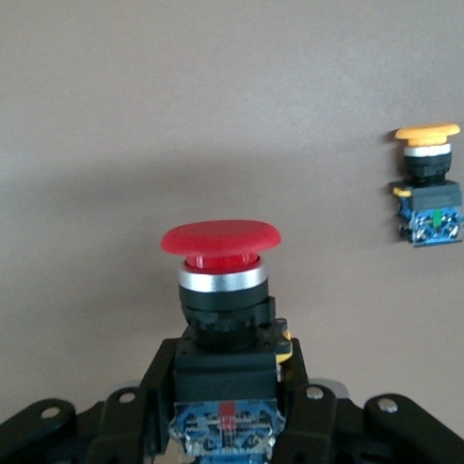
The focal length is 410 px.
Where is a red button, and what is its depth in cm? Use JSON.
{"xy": [216, 245], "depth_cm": 12.6}
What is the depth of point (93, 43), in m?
0.27
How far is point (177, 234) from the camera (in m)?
0.14
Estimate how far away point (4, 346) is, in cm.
30.6
